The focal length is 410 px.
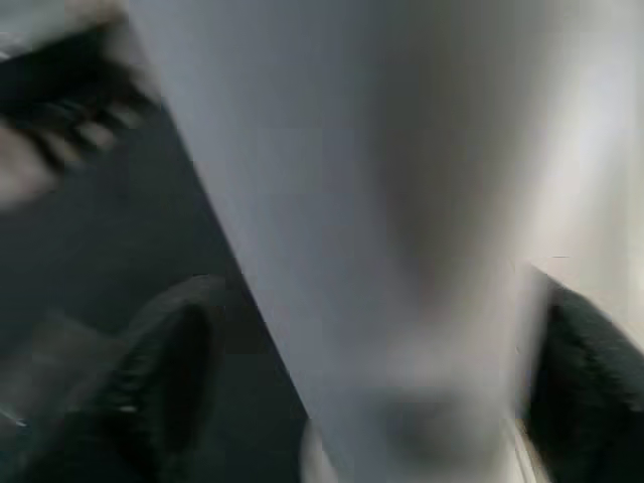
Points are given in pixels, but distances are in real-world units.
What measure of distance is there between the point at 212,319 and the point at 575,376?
0.225 ft

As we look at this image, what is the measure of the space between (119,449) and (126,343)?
0.016m

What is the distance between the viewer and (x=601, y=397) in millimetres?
66

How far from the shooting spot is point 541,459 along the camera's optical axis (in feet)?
0.269

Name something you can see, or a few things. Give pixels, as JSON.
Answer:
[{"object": "leg", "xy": [371, 221]}]

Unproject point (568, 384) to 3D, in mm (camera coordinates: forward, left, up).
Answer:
(70, -43, -26)

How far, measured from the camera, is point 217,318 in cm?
8.5

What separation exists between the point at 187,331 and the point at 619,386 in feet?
0.240

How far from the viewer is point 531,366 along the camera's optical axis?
0.077 m

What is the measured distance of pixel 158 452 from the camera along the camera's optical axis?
0.078 metres

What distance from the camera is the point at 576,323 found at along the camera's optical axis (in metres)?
0.073

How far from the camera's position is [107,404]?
62mm

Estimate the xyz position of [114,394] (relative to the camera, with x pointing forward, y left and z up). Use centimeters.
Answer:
(6.3, 3.2, -2.5)

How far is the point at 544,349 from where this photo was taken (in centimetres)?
7.4
